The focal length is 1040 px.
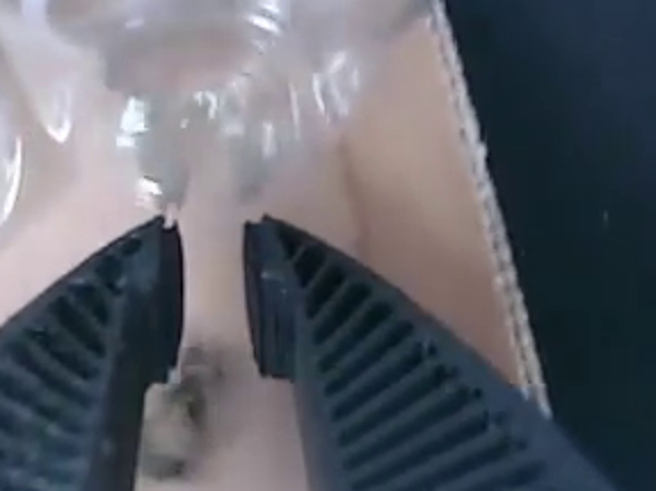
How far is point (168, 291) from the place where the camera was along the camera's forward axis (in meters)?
0.125

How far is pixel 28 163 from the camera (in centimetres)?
14.9

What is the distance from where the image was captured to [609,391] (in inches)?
6.14

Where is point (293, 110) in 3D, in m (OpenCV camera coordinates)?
(-0.005, -0.020, 0.155)

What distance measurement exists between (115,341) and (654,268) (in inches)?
3.43

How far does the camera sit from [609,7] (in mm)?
164

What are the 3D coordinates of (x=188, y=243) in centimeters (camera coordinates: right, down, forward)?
(-2.0, 0.0, 15.0)

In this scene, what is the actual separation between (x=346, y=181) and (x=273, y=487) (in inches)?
1.74

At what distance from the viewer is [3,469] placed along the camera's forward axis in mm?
93

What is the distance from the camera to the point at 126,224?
0.490 ft

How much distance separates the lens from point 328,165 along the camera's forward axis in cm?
15.5

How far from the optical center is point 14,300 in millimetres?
146

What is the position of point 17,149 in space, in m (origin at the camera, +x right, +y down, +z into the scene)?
(-0.045, -0.014, 0.149)

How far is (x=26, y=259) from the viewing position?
14.7cm

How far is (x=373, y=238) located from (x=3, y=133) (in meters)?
0.056

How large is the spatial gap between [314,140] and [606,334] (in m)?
0.052
